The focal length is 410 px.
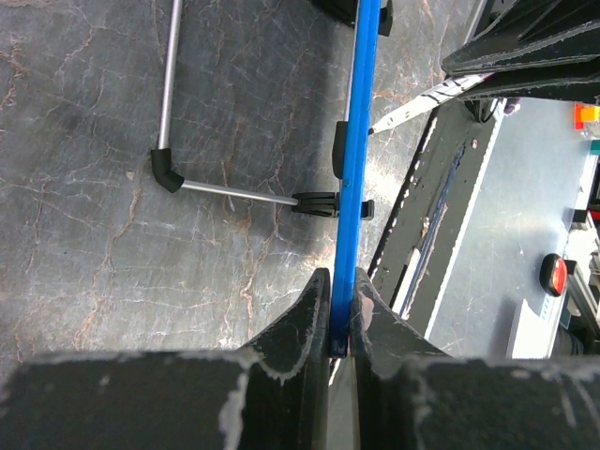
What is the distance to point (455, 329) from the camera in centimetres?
47.1

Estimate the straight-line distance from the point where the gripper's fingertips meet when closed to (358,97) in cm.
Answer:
6.6

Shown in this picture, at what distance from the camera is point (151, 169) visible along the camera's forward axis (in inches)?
9.34

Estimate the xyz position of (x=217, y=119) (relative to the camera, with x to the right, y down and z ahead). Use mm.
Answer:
(-51, -66, 260)

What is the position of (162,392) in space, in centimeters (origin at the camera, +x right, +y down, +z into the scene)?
(-1.1, 1.4, 3.5)

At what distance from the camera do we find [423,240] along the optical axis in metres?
0.417

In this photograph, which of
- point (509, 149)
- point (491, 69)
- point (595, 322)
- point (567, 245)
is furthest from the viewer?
point (595, 322)

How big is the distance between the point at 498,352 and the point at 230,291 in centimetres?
46.1

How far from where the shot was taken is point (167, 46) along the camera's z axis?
0.237 m

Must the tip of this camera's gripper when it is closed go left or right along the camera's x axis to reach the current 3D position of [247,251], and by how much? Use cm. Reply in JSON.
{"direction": "left", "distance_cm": 4.9}

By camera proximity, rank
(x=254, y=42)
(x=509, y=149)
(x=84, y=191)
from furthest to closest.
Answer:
1. (x=509, y=149)
2. (x=254, y=42)
3. (x=84, y=191)

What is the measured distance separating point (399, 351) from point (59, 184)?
19.6 centimetres

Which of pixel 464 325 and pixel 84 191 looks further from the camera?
pixel 464 325

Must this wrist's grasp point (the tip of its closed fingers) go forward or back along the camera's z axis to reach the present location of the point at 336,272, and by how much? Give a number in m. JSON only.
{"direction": "back", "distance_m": 0.031}

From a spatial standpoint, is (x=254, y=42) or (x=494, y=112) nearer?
(x=254, y=42)

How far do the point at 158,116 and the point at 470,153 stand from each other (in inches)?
14.34

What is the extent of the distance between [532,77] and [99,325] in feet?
0.848

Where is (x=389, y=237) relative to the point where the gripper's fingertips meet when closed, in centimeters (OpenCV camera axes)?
(7.1, -0.7, 23.2)

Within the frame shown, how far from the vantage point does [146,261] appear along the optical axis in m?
0.240

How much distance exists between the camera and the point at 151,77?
0.765 ft

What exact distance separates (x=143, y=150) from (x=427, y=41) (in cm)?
30.6

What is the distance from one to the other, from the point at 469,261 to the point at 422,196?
133mm

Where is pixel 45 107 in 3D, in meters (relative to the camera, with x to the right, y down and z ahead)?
(-0.119, -0.056, 0.205)

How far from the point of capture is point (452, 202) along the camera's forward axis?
0.446 metres

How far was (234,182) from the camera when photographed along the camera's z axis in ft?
0.888

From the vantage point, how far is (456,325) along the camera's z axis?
0.473 m
